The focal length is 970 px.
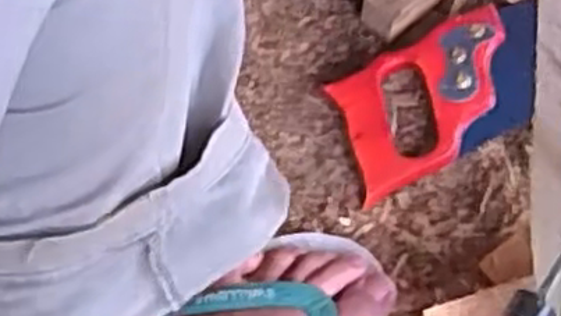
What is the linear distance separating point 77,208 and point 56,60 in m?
0.07

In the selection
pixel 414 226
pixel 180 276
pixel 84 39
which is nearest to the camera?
pixel 84 39

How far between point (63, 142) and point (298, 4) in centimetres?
33.0

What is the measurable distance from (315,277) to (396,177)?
88 millimetres

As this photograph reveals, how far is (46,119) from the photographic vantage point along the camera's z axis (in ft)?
1.33

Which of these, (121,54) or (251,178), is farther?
(251,178)

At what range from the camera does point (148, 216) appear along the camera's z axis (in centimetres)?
45.2

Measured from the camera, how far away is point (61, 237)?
17.20 inches

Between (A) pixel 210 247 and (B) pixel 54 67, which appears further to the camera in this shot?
(A) pixel 210 247

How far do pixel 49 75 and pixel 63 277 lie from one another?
0.10m

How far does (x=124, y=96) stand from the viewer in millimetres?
404

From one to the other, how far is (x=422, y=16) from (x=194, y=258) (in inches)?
11.67

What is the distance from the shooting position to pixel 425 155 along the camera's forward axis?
2.115 feet

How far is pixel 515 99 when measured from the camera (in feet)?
2.10

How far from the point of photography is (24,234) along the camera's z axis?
44.0 cm

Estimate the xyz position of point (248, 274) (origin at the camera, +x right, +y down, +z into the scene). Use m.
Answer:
(-0.019, 0.073, 0.617)

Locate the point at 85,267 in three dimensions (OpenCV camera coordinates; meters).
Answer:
(-0.086, 0.049, 0.450)

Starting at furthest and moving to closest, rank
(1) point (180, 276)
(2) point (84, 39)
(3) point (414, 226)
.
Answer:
(3) point (414, 226) > (1) point (180, 276) > (2) point (84, 39)

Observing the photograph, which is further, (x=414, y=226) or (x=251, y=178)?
(x=414, y=226)

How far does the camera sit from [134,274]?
18.23 inches

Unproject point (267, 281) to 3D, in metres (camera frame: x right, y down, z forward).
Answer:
(-0.007, 0.075, 0.595)

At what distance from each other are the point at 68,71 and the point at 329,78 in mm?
315

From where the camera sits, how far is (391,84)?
674mm
